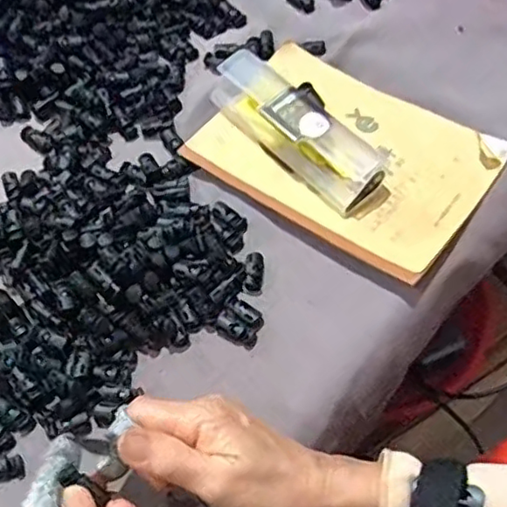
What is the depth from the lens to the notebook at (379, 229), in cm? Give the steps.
Edges: (214, 115), (456, 236)
True size across the line of sight ≈ 20.6 cm
Apparent size = √((456 − 214)² + (236 − 115)²) = 271 px
Focal length ≈ 640 px
Distance = focal length × true size ÷ apparent size = 640 × 20.6 ÷ 271 = 48.6 cm
